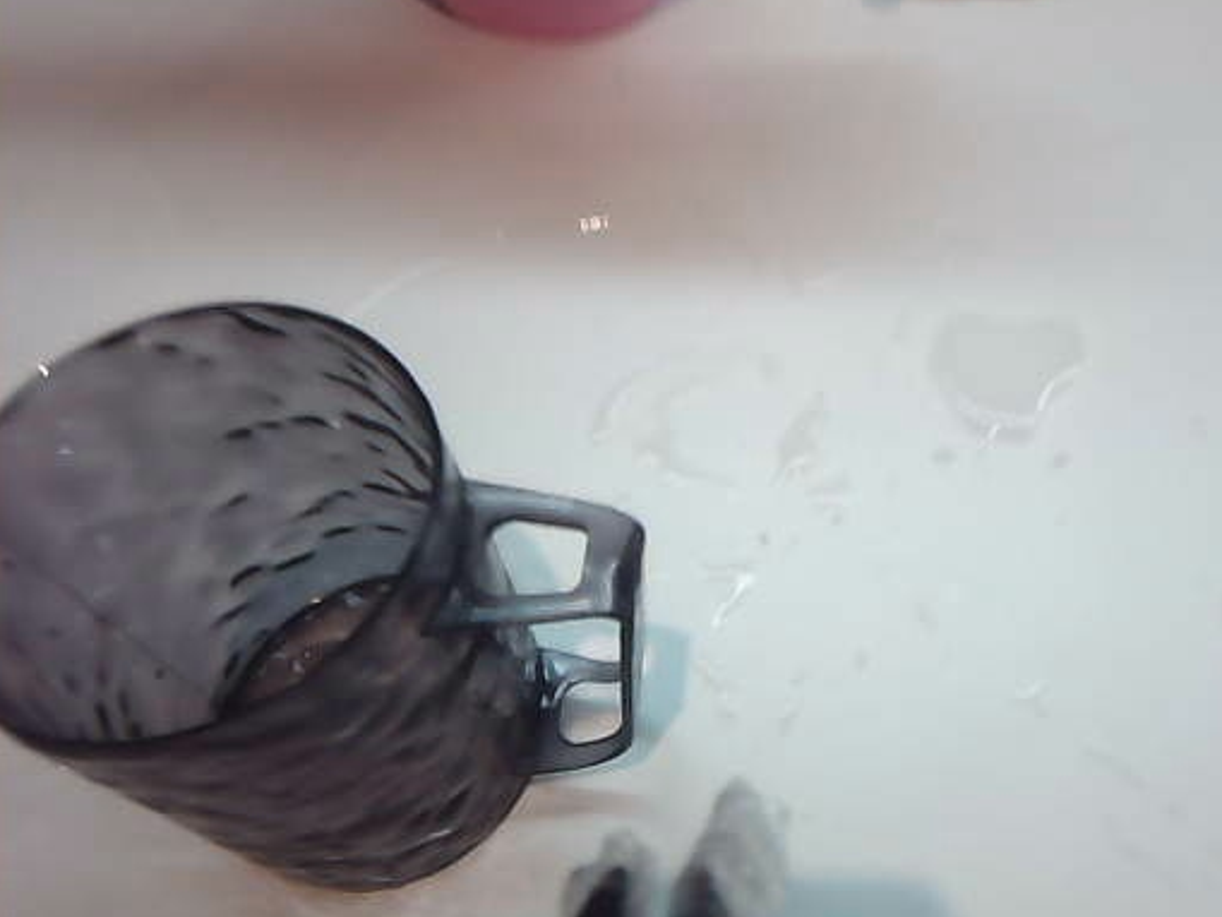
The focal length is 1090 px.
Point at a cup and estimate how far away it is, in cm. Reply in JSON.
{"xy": [258, 622], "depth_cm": 23.4}
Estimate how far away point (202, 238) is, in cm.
32.5
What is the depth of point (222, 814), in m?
0.171
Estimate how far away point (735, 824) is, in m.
0.233
